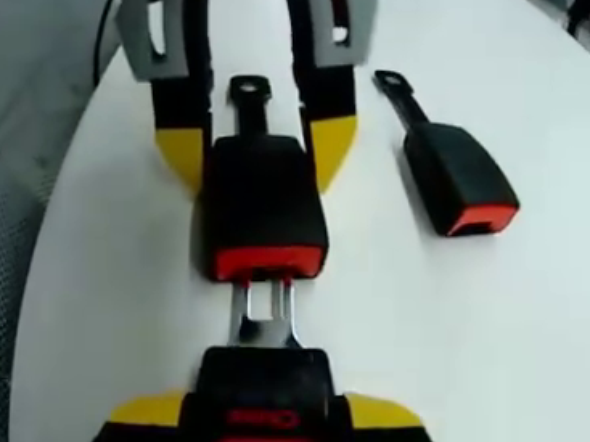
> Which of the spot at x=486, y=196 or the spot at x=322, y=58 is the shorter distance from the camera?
the spot at x=322, y=58
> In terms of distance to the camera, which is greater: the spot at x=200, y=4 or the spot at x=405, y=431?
the spot at x=200, y=4
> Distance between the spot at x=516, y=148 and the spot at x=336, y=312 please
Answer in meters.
0.219 meters
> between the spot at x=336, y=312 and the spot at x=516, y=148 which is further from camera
the spot at x=516, y=148
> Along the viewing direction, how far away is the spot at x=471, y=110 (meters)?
0.257 meters
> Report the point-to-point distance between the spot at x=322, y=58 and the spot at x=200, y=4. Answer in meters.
0.051 meters
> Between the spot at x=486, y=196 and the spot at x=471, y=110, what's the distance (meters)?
0.140 meters
